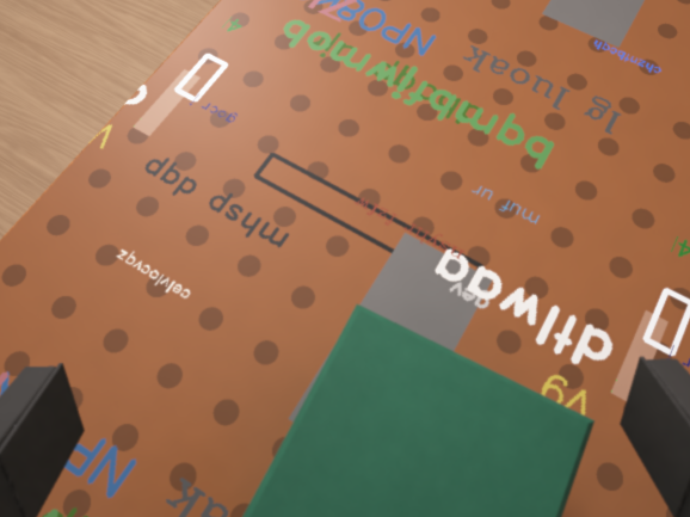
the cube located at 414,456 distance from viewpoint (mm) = 97
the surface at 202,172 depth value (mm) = 173
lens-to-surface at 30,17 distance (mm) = 1212
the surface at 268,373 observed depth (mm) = 150
